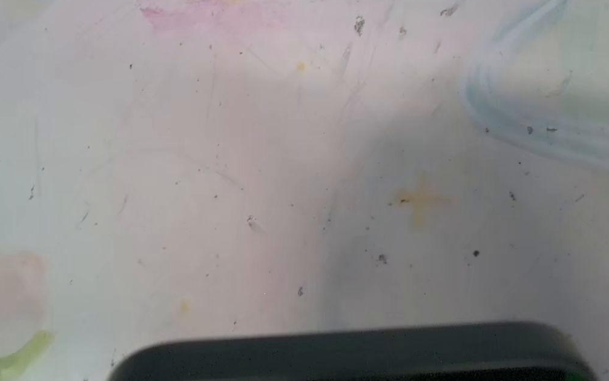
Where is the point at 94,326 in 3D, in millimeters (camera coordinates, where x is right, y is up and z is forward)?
(-93, -58, 190)

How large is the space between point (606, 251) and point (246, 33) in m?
0.19

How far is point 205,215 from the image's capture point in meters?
0.19

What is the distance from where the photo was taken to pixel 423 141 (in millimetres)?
182

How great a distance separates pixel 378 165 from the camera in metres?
0.18

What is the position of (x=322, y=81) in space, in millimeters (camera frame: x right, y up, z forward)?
(10, 46, 200)

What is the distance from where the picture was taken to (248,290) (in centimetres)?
17.9

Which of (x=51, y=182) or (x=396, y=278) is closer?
(x=396, y=278)

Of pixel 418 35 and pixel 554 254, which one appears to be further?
pixel 418 35

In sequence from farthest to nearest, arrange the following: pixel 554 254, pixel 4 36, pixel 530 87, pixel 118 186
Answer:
pixel 4 36 → pixel 118 186 → pixel 530 87 → pixel 554 254

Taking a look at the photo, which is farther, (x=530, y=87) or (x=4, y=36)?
(x=4, y=36)

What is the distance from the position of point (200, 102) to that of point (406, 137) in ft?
0.33

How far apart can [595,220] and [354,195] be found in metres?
0.10

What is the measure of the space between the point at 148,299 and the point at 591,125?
0.21 metres

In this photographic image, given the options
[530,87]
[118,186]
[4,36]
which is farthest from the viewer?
[4,36]

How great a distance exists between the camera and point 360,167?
0.18 m

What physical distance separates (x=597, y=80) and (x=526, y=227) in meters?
0.07

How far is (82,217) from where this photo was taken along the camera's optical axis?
205mm

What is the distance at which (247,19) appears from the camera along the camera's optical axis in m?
0.22

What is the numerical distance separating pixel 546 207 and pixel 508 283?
0.115 feet

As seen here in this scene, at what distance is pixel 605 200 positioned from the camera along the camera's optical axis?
0.16m

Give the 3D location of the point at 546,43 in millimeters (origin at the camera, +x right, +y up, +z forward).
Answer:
(112, 62, 184)

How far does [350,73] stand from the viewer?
7.81 inches
